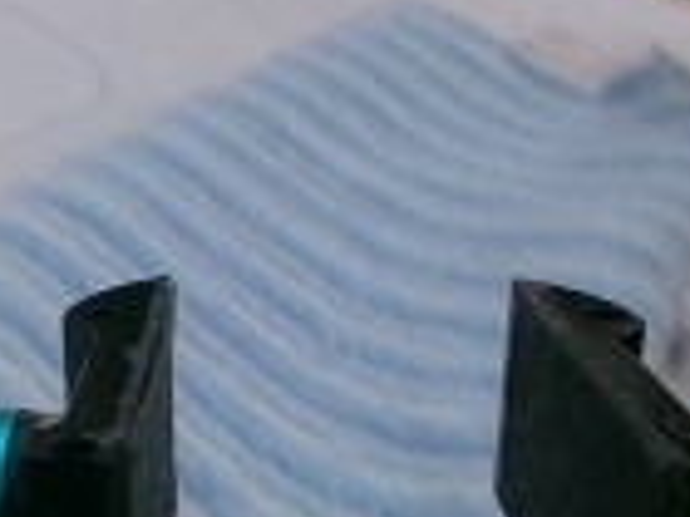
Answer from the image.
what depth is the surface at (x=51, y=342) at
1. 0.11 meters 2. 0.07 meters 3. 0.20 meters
3
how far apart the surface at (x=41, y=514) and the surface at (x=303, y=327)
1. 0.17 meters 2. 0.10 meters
1
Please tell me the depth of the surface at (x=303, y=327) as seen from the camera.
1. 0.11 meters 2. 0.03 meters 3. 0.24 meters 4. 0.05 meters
3
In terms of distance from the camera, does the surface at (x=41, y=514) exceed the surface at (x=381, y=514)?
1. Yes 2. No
2
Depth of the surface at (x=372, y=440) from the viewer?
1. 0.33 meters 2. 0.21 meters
2
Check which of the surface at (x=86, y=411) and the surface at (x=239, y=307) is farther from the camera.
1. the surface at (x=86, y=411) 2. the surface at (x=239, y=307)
2
